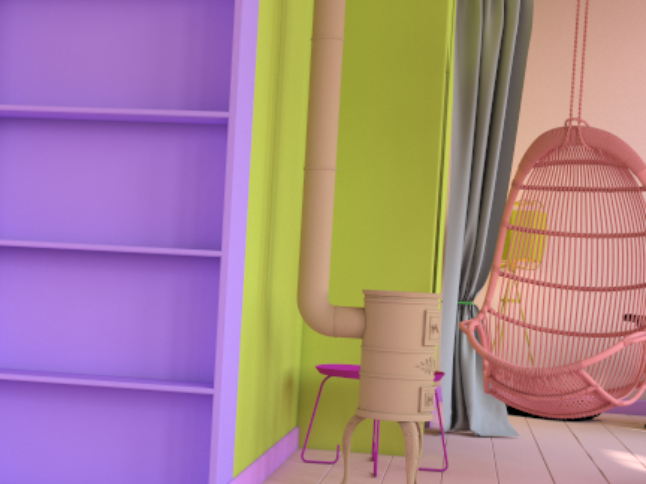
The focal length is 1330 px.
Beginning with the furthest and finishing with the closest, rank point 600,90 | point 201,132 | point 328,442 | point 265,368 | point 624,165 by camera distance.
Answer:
point 600,90 → point 328,442 → point 624,165 → point 265,368 → point 201,132

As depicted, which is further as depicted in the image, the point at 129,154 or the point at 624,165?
the point at 624,165

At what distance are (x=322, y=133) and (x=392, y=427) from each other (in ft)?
6.43

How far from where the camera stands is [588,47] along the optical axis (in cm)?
979

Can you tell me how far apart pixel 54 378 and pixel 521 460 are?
2957 mm

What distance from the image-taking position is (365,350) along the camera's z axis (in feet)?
16.9

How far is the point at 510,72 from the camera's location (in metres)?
8.03

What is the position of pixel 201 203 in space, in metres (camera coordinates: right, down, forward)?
(-0.44, -0.14, 4.75)

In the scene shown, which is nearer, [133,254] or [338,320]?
[133,254]

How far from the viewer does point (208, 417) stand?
15.5ft

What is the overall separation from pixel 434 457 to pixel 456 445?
57 cm

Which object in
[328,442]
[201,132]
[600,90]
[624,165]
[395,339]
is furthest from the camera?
[600,90]

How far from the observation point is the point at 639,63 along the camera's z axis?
9.75m

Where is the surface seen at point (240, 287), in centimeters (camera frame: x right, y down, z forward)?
(-30, 16, 474)

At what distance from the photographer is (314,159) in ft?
17.1

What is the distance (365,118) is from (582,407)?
5.92ft

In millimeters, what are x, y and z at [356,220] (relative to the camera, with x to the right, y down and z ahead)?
(164, -105, 6653)

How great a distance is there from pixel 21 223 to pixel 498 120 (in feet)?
12.5

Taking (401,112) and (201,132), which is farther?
(401,112)

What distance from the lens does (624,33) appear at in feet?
32.1

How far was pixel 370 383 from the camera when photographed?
5128 millimetres

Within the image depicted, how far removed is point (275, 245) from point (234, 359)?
0.99 m

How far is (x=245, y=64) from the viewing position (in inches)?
182
